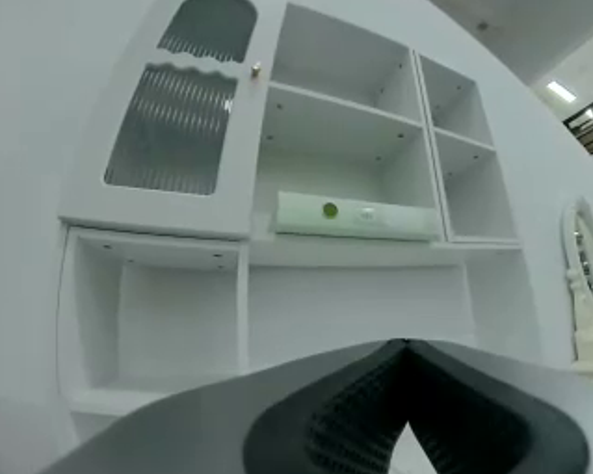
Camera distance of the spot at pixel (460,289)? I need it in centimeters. 80.7 centimeters
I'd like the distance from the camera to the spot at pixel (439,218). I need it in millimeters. 565 millimeters
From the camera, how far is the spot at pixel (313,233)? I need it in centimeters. 49.1 centimeters
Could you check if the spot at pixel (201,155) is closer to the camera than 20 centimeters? Nope
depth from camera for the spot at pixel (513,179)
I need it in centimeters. 101.8 centimeters
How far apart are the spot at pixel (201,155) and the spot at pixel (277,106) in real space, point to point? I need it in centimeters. 23.1 centimeters
